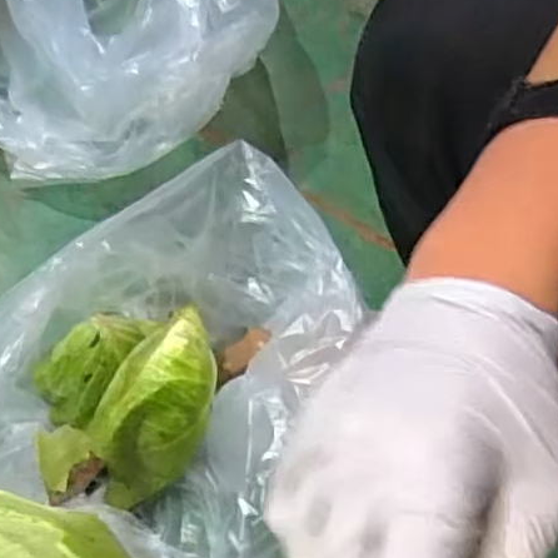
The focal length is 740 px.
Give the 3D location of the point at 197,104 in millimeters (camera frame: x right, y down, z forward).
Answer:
(-87, -185, 771)

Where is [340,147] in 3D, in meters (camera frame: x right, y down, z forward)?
(0.075, -0.166, 0.937)

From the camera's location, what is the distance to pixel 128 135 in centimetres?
76.7

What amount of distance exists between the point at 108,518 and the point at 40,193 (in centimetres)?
38.5

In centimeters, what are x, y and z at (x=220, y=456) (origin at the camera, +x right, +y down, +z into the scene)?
(-5.6, 16.4, 69.3)

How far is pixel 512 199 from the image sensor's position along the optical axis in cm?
29.2

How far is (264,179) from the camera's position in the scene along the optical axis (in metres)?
0.744

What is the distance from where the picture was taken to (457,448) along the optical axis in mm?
223

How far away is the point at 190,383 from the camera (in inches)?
27.02

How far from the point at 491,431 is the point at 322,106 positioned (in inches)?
30.14

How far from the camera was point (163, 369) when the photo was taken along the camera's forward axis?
0.677m

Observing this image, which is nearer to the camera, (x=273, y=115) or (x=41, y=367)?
(x=41, y=367)

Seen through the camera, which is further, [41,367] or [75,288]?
[41,367]

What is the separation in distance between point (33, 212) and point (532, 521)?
2.391ft

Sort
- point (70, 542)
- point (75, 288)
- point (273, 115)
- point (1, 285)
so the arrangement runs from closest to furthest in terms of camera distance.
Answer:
point (70, 542)
point (75, 288)
point (1, 285)
point (273, 115)

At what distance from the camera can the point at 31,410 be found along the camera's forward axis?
0.707 meters

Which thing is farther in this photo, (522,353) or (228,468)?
(228,468)

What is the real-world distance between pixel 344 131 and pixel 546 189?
0.676 metres

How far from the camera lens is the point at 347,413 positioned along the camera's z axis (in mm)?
241

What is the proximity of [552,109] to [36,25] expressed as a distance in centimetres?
66.5

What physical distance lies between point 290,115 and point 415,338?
2.287ft

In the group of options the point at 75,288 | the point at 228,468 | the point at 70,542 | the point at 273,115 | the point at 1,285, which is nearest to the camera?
the point at 70,542

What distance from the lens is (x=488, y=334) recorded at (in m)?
0.254
